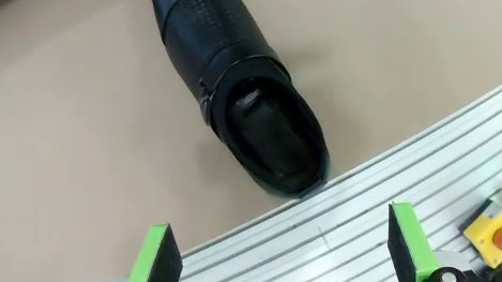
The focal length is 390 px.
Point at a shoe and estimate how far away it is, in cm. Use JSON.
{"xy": [234, 74], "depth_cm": 29.4}
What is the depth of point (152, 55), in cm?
37.9
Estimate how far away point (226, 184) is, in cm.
39.2
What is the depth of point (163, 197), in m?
0.39
